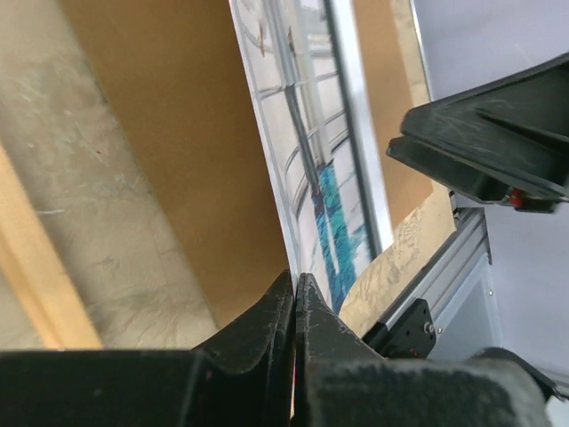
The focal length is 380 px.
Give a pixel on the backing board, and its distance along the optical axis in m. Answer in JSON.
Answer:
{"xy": [176, 133], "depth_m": 0.244}

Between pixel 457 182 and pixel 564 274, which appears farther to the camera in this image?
pixel 564 274

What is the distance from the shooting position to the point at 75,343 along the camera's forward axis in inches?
7.82

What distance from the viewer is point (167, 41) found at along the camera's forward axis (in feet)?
0.78

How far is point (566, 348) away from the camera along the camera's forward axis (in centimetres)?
54.1

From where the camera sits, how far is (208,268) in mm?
261

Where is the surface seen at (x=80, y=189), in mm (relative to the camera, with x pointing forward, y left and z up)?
(212, 108, 12)

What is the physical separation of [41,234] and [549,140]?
239mm

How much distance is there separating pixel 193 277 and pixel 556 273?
51.1 cm

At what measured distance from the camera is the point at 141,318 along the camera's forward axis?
234 mm

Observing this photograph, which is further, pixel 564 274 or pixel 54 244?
pixel 564 274

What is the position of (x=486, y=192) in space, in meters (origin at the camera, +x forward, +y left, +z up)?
(0.256, -0.142, 0.015)

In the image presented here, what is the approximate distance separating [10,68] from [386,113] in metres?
0.30

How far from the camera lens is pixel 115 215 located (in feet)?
0.73

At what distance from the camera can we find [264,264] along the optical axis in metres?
0.29

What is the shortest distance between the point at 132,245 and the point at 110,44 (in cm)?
11.3

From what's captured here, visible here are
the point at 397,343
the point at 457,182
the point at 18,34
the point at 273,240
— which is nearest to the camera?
the point at 18,34

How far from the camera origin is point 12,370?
0.03m
